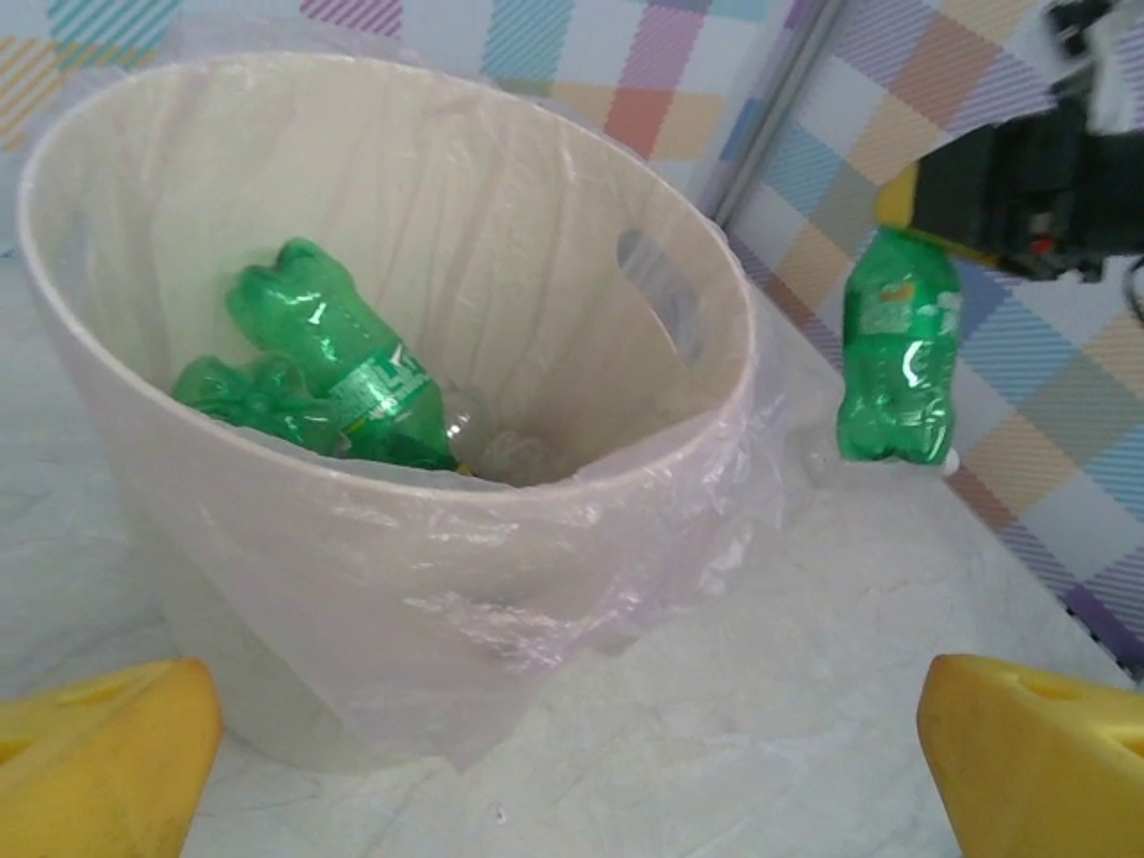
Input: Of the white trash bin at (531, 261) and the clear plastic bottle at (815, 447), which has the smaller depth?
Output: white trash bin
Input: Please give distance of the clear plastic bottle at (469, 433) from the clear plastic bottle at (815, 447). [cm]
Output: 44.5
